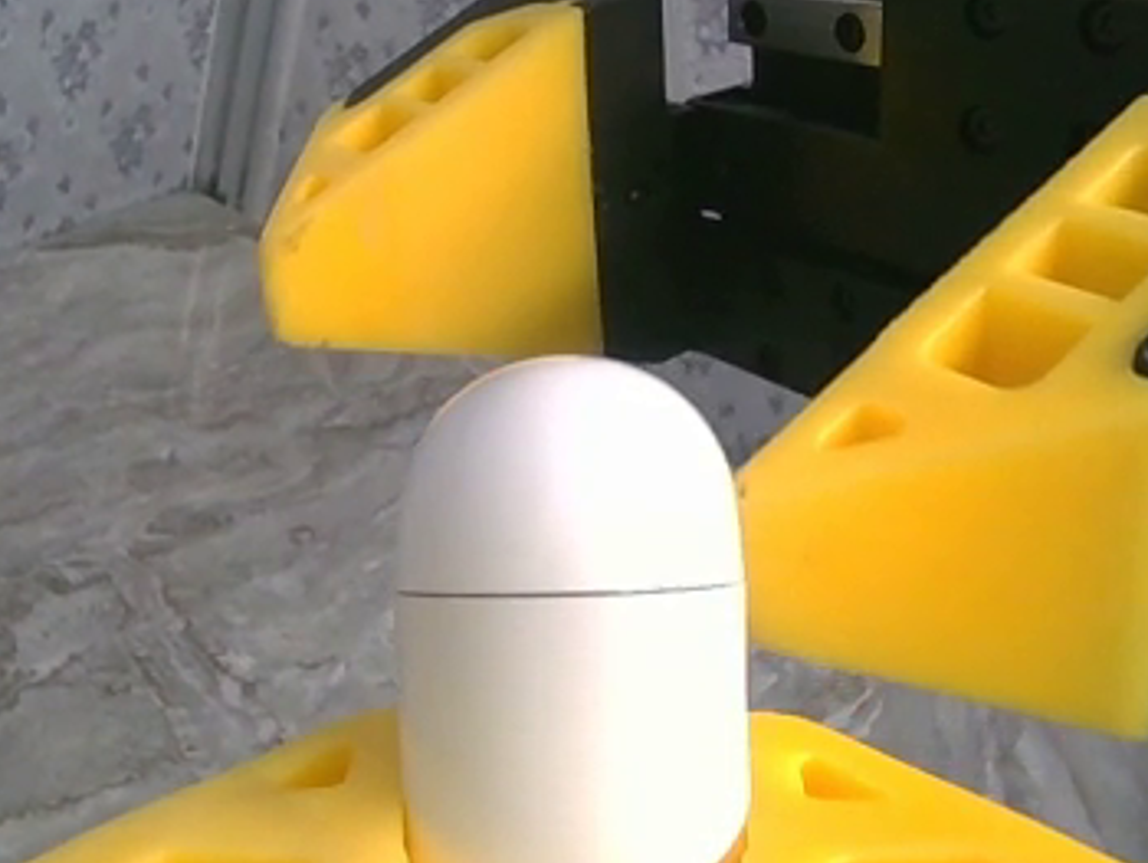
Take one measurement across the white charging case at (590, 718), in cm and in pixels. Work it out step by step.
Physical span ≈ 2.0 cm
Opposite edges: (400, 722), (744, 715)
Span in the image = sqrt((744 - 400)^2 + (722 - 715)^2) = 344 px
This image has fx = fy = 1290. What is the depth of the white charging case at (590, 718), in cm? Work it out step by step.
Distance from the camera = focal length * physical span / span in the image = 1290 * 2.0 / 344 = 7.5 cm
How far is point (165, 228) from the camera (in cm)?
82.0
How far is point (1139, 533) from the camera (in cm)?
10.0
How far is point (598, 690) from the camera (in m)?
0.069
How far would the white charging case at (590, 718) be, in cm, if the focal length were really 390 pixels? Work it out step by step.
Distance from the camera = focal length * physical span / span in the image = 390 * 2.0 / 344 = 2.3 cm
